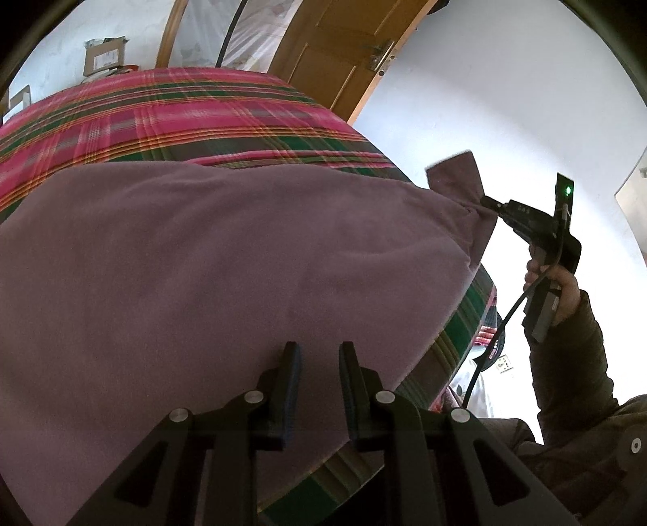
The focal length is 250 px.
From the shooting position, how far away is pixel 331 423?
0.115 metres

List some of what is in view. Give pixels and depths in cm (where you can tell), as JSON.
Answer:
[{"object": "plaid-covered bed", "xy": [170, 113], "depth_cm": 21.6}, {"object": "wooden door", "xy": [336, 49]}, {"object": "mauve garment", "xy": [227, 259], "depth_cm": 13.3}]

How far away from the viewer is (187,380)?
0.095 metres

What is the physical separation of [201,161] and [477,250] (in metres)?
0.345

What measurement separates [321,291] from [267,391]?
80mm

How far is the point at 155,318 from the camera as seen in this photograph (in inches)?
3.92

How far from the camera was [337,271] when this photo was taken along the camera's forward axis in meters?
0.168

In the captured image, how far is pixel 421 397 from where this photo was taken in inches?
6.01

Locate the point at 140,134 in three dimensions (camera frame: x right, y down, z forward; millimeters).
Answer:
(-195, -161, 177)

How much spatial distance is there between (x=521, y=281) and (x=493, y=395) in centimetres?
58.0

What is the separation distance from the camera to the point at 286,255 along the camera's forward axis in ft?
0.508

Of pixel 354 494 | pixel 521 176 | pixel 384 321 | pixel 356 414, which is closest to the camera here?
pixel 356 414

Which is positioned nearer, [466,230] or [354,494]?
[354,494]

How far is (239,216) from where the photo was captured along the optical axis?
14.8 centimetres

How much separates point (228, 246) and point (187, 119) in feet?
0.748

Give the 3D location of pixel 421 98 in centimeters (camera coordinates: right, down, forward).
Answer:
(48.4, -89.2, 87.6)

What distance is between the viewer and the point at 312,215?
7.24 inches

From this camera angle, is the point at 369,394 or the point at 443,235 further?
the point at 443,235
